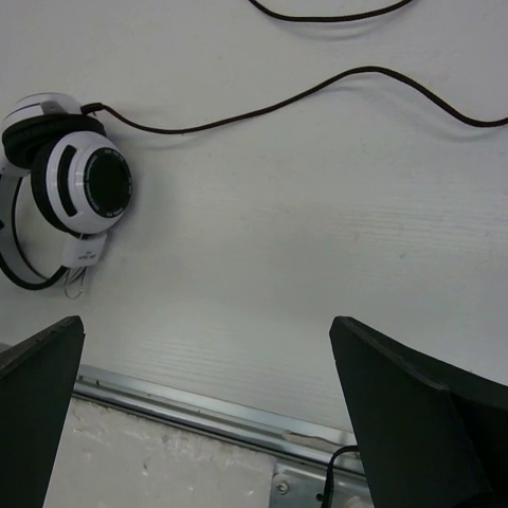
Operator: If something struck the ear cup @ column 25, row 137 on its left as seen in the photo, would the ear cup @ column 25, row 137 move toward the edge or the middle of the frame?
Robot: the middle
Operator: A puck slides from the headphones @ column 55, row 145 horizontally toward the right border of the image. Will it go over the image's central vertical line?
Robot: yes
